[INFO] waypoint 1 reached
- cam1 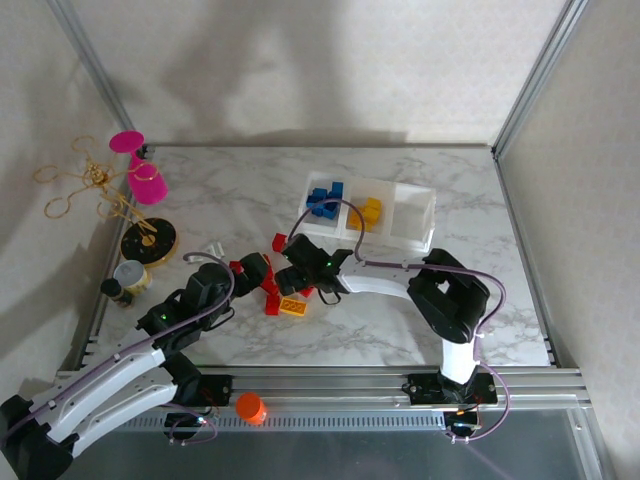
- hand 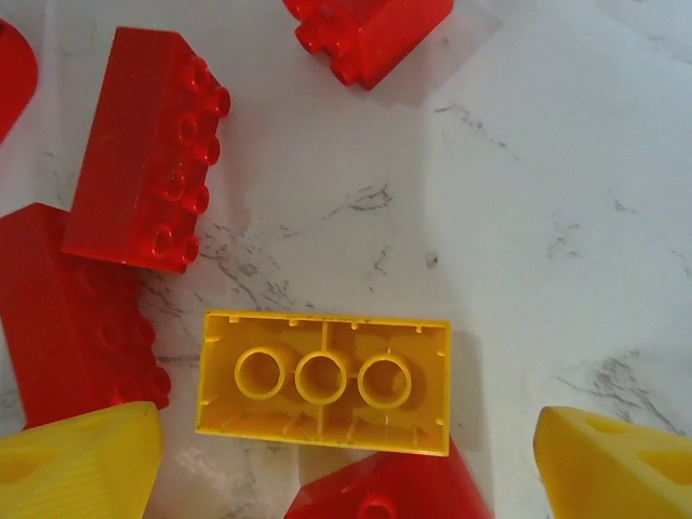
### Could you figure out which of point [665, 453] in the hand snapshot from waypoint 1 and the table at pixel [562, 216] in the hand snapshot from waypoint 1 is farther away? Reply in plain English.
Looks like the table at pixel [562, 216] in the hand snapshot from waypoint 1.

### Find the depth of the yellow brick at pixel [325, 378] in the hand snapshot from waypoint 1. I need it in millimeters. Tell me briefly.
It's roughly 110 millimeters from the lens.

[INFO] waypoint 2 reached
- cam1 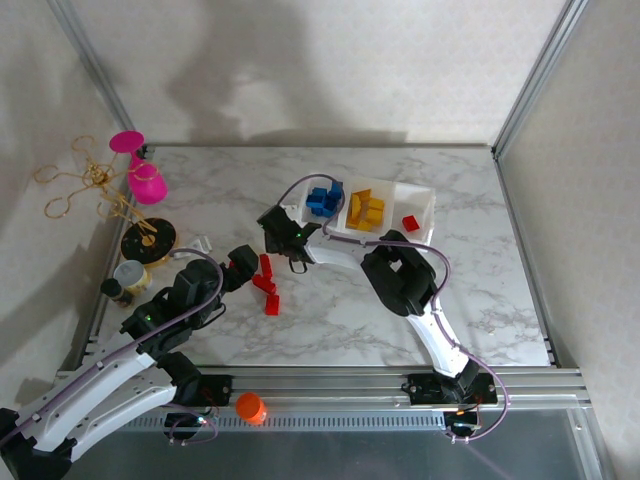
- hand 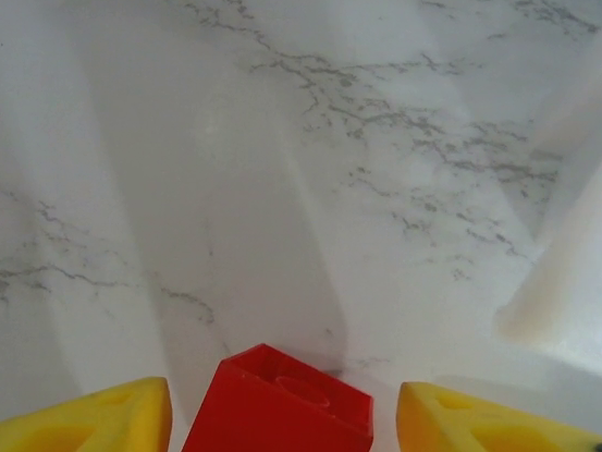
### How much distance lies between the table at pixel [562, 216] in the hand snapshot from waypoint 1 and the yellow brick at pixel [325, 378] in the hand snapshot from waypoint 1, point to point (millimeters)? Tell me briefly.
Straight line: 83 millimeters.

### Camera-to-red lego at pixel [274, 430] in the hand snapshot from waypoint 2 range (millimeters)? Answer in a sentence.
The camera is 77 millimeters from the red lego at pixel [274, 430] in the hand snapshot from waypoint 2.

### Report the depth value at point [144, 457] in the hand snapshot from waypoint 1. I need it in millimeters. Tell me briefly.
About 87 millimeters.

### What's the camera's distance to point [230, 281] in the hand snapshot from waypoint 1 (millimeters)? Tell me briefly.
Maybe 136 millimeters.

